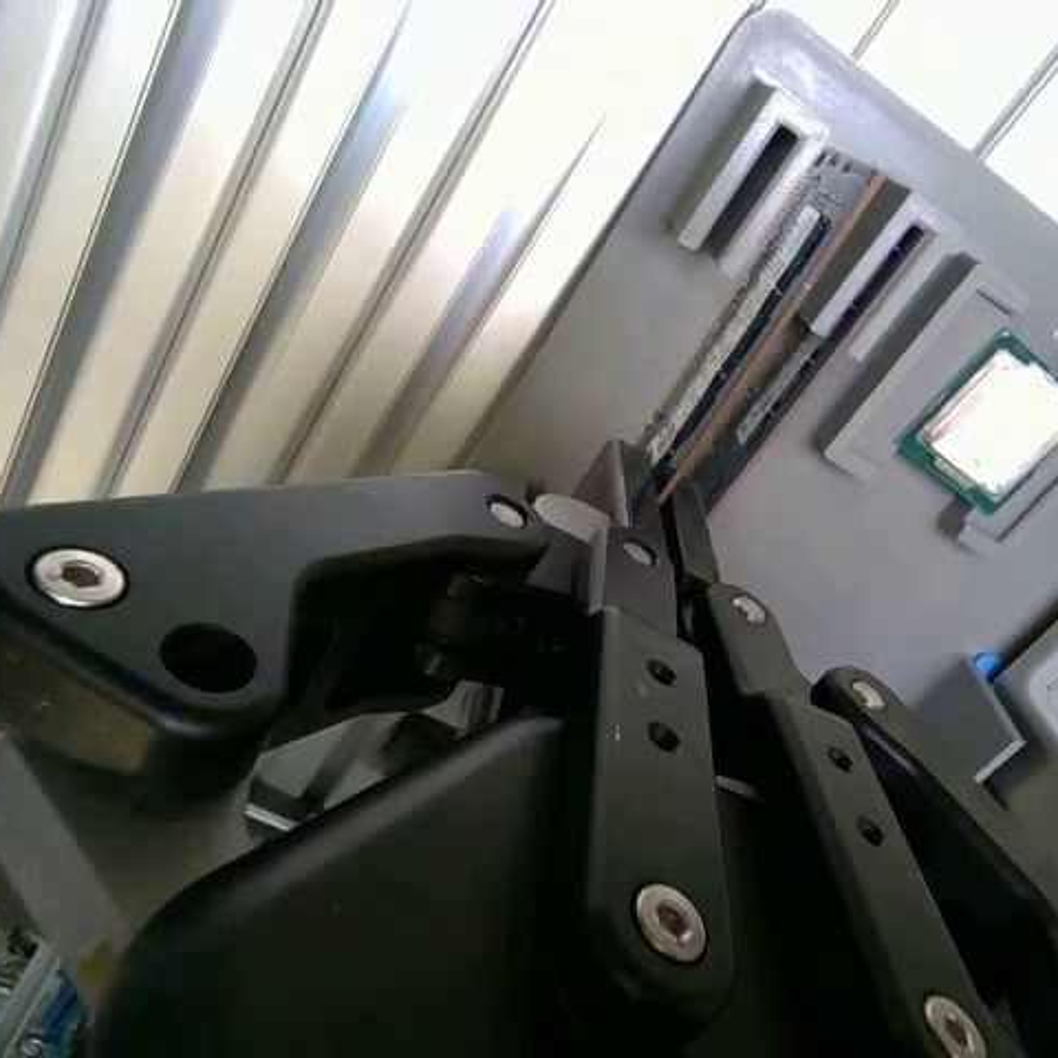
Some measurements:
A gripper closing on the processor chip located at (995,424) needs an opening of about 4 cm.
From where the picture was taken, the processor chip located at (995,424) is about 22 cm away.
